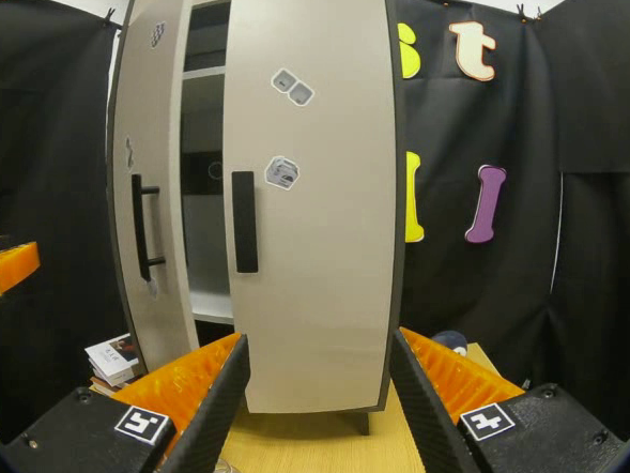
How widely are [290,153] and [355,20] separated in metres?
0.266

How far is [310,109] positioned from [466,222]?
2.547 feet

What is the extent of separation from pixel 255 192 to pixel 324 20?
320 mm

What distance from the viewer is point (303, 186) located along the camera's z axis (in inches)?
17.33

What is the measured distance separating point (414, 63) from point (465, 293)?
0.912 meters

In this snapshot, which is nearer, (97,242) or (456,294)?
(97,242)

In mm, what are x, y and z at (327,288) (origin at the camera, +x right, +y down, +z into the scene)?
(19, 87, 474)

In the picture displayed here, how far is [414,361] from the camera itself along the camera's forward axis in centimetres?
11.7

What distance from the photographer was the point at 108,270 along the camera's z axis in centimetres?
79.5

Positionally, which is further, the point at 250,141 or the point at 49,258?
the point at 49,258

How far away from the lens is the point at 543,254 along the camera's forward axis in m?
0.966

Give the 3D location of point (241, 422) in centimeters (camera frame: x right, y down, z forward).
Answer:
(-16.3, 47.6, 59.3)

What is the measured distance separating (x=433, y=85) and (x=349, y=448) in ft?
3.793

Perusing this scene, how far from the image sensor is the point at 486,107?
89.5 centimetres

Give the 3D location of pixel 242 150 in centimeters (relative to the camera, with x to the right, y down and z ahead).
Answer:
(-10.1, -13.5, 42.9)

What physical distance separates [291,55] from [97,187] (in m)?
0.659

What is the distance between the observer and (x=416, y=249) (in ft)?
3.323

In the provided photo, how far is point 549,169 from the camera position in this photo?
0.901 meters

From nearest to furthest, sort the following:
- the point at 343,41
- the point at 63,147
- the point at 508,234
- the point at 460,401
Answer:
1. the point at 460,401
2. the point at 343,41
3. the point at 63,147
4. the point at 508,234

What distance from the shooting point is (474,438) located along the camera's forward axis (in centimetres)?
6.0

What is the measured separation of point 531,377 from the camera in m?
1.013

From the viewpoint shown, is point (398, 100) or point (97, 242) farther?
point (97, 242)

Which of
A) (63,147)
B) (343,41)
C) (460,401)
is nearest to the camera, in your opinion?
(460,401)
